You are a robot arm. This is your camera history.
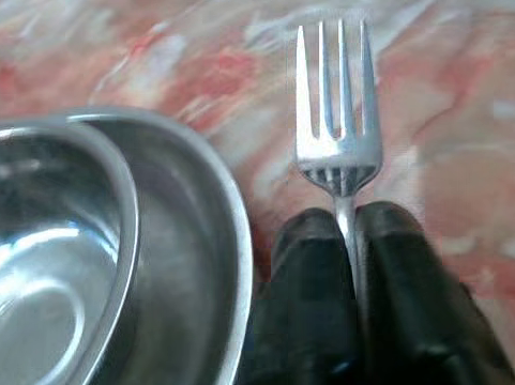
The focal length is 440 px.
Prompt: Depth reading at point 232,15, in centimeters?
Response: 28.6 cm

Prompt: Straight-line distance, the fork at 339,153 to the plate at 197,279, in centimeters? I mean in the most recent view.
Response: 8.3 cm

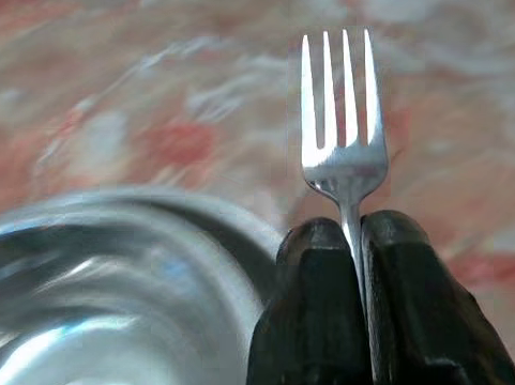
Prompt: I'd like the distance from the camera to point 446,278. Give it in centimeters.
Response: 6.7 cm

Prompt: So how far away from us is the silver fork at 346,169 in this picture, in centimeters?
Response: 11.3 cm

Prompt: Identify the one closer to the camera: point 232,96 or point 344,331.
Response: Point 344,331

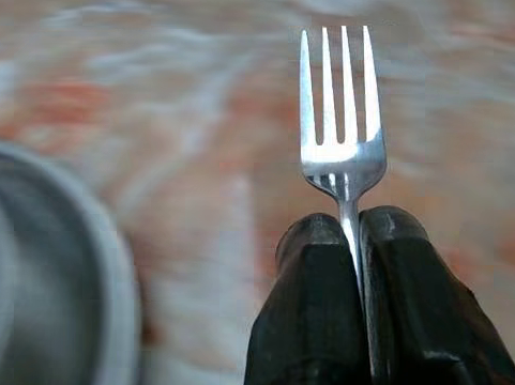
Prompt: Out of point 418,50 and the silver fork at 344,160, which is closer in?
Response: The silver fork at 344,160

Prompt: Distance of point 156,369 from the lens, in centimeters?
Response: 15.8 cm

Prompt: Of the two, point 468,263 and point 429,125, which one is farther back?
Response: Point 429,125

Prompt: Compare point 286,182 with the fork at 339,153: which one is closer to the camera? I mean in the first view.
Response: The fork at 339,153

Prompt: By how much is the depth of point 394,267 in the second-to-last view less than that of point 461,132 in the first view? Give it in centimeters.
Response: 10.8 cm

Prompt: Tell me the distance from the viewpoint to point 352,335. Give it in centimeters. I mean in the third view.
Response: 5.8 cm

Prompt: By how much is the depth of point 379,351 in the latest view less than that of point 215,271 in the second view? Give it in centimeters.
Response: 7.3 cm

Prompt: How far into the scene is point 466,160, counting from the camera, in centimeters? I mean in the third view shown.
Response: 22.5 cm

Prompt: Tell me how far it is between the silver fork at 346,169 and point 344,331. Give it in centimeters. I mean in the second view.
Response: 6.1 cm

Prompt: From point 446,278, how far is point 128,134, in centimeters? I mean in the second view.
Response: 23.1 cm

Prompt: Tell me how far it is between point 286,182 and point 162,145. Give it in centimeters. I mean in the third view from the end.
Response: 5.6 cm

